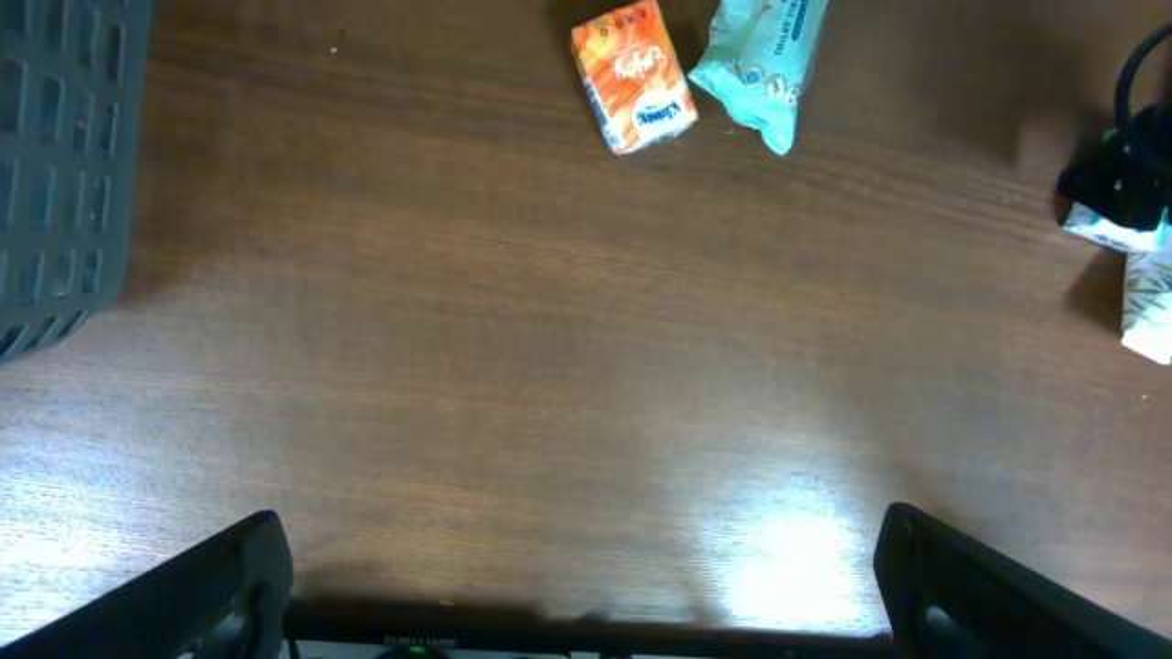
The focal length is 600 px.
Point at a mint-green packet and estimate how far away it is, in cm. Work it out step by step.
Position in the image: (755, 70)
Opposite edges: (706, 51), (807, 78)
Size in the image = sqrt((807 - 706)^2 + (78 - 51)^2) = 105 px
Real size ≈ 6.1 cm
Distance = focal length * real size / size in the image = 600 * 6.1 / 105 = 34.9 cm
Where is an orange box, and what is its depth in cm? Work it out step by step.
Position in the image: (625, 54)
Opposite edges: (589, 93), (676, 61)
Size in the image = sqrt((676 - 589)^2 + (93 - 61)^2) = 93 px
Real size ≈ 5.4 cm
Distance = focal length * real size / size in the image = 600 * 5.4 / 93 = 34.8 cm
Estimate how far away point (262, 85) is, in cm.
34.0
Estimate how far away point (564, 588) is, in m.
0.41
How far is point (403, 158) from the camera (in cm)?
35.7
